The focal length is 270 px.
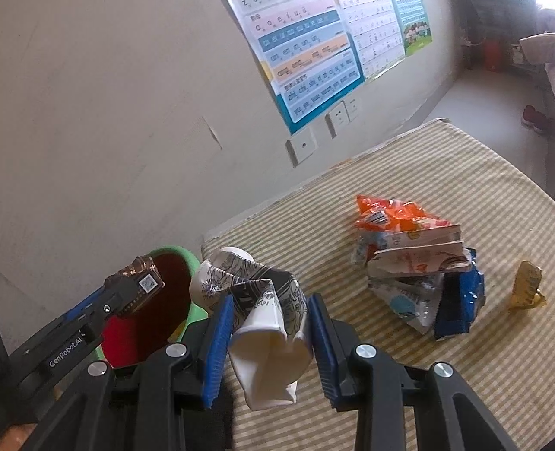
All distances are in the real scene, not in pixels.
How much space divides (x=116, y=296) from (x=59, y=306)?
531 millimetres

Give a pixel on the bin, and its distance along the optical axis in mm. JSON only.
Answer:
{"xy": [165, 256], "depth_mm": 448}

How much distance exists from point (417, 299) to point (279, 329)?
19.8 centimetres

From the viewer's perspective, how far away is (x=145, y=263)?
0.208m

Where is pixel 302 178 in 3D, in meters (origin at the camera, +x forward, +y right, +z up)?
(0.815, 0.078, 0.147)

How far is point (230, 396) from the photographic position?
0.253m

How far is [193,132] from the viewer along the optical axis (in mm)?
547

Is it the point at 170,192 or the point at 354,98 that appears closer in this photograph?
the point at 170,192

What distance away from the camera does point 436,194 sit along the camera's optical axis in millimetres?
340

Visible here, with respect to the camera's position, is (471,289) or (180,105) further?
(180,105)

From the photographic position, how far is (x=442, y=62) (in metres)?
1.183

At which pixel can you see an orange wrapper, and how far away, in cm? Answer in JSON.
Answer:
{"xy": [398, 215], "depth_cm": 29.8}

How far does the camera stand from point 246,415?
23.6 centimetres

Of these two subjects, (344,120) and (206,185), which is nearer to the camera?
(206,185)

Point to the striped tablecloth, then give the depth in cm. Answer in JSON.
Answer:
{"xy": [485, 187], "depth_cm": 31.0}

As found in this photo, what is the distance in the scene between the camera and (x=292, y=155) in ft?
2.473

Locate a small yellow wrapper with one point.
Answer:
(526, 286)

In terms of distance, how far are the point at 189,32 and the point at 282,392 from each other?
62.2 cm

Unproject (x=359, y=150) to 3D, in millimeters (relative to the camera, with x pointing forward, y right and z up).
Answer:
(946, 312, 283)

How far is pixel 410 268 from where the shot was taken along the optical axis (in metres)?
0.231

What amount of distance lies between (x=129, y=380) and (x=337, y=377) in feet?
0.207
